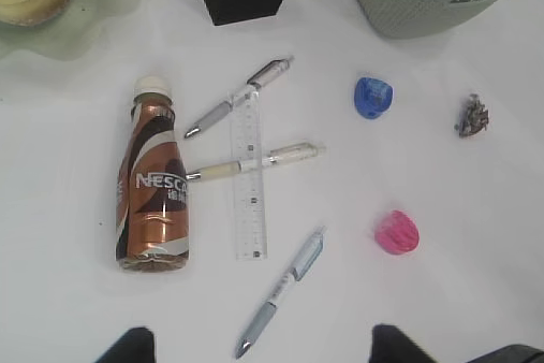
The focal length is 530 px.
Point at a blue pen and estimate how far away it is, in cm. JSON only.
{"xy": [307, 256], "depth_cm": 48.3}
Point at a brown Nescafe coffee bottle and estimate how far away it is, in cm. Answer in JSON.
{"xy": [151, 180], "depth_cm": 41.0}
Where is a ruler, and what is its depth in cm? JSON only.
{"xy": [249, 204], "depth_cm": 48.5}
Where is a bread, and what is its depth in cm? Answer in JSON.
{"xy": [25, 5], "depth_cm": 42.5}
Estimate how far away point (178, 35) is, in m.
0.514
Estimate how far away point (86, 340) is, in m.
0.418
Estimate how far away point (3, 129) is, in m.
0.444
